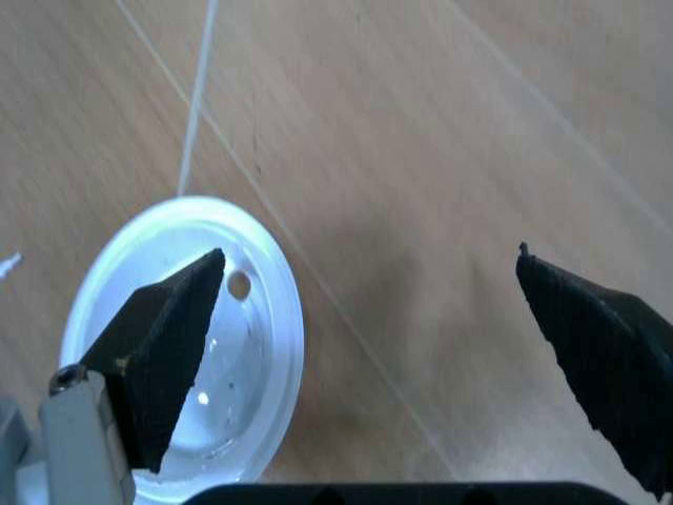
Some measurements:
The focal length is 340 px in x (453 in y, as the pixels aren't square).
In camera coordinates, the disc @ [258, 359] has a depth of 6 in.
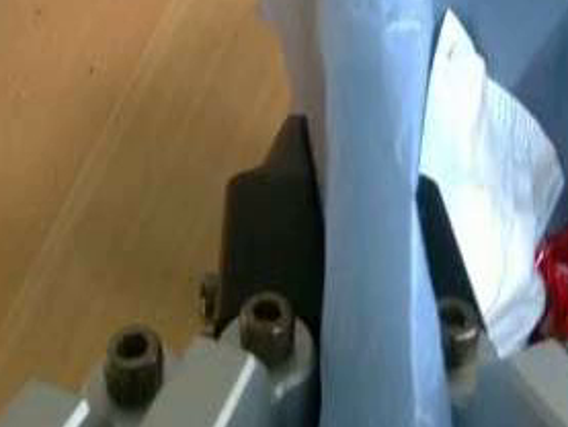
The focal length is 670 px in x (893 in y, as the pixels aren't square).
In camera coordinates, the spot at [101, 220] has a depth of 16 in.
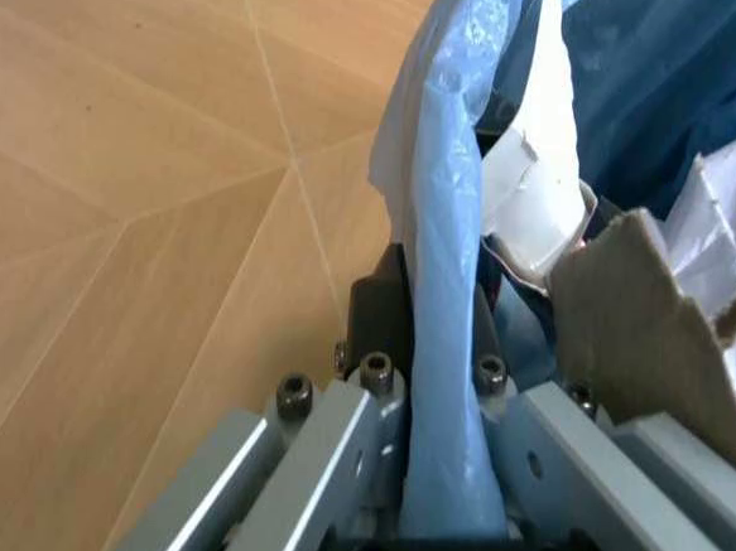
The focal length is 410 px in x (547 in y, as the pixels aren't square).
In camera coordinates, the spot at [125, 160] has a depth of 20 in.
